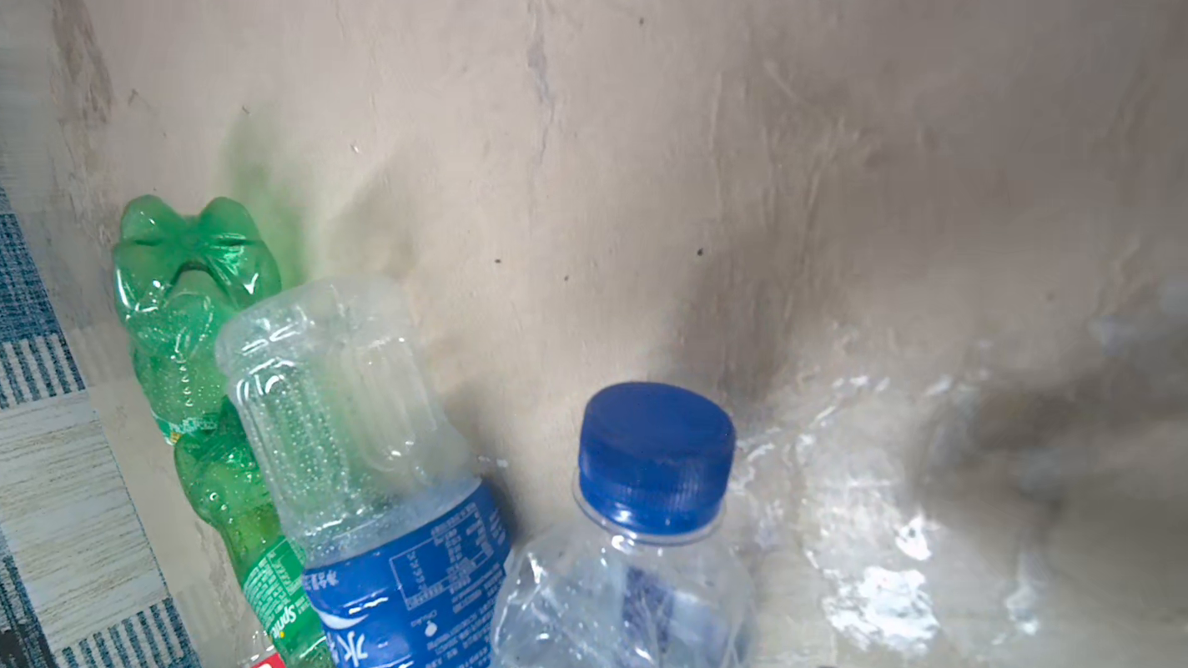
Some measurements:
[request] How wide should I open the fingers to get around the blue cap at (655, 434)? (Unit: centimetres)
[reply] 2.9 centimeters.
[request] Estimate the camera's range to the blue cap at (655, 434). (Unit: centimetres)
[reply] 11.1 centimeters.
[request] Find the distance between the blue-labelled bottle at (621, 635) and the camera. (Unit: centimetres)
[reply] 11.5 centimeters.
